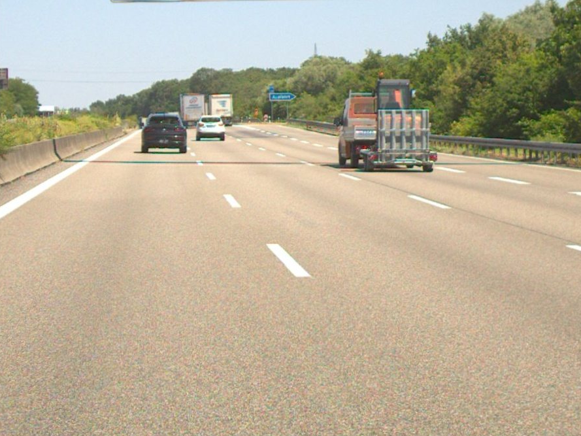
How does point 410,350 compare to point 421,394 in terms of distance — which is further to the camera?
point 410,350

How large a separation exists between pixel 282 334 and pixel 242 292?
3.84m

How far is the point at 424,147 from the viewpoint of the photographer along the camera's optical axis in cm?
6480

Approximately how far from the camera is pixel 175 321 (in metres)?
17.1

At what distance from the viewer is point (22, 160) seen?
51.9 m

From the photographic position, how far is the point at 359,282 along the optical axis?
70.2 feet

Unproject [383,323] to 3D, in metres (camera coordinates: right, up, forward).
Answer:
(0.71, -0.80, 17.12)

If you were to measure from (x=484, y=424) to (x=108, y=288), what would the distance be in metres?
9.22

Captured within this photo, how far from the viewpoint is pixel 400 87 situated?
66.0 meters

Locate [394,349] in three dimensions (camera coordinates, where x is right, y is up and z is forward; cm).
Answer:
(70, -88, 1521)

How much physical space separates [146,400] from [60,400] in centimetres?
47

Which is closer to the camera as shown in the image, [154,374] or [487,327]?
[154,374]

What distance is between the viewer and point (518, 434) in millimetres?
11043

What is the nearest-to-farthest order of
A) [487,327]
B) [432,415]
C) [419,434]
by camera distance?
[419,434] < [432,415] < [487,327]

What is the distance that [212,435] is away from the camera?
10.9 meters

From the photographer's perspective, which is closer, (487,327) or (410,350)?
(410,350)

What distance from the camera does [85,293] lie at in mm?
19535

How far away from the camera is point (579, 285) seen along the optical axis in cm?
2113

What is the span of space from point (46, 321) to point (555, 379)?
4.78 metres

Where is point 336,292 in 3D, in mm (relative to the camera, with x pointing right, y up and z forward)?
(409, -655, 19971)

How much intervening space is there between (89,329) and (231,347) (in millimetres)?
1546

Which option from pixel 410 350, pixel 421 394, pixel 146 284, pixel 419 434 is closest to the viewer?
pixel 419 434

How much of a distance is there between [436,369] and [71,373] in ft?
7.43
